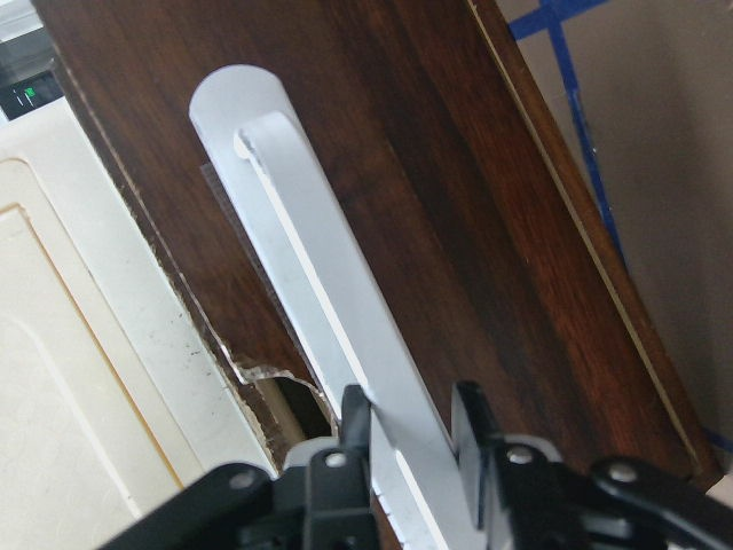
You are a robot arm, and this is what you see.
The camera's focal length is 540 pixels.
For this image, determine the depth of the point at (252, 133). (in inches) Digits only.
5.2
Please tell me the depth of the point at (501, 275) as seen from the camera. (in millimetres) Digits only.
267
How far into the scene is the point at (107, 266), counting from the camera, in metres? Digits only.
0.236
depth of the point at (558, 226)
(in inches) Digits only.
10.8
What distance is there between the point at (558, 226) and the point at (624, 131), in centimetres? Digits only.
5.6
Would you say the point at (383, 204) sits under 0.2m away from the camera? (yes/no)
no
